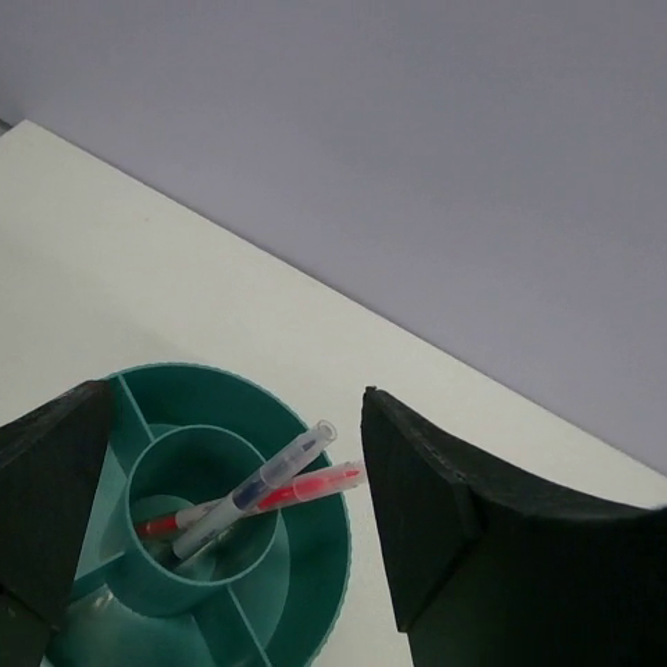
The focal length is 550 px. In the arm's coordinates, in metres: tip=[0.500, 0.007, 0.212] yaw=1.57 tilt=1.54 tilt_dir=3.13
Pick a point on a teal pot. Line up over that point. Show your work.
Teal pot: at (185, 373)
Where the gripper would land: (144, 536)
Offset right in the image ≈ 0.006 m
Offset up in the image ≈ 0.075 m
Image right, in the arm's axes = (cos(yaw), sin(yaw)) = (cos(1.57), sin(1.57)) = (0.001, 1.000)
Image up, in the arm's axes = (-sin(yaw), cos(yaw)) = (-1.000, 0.001)
Move = offset right × image right + offset up × image up = 0.006 × (0.001, 1.000) + 0.075 × (-1.000, 0.001) = (-0.075, 0.006) m
Target = tip + move = (0.500, 0.007) + (-0.075, 0.006) = (0.425, 0.013) m
Length of the move = √((-0.075)² + 0.006²) = 0.075 m
Lined up already (within 0.02 m)? 0.075 ≥ 0.02, so no
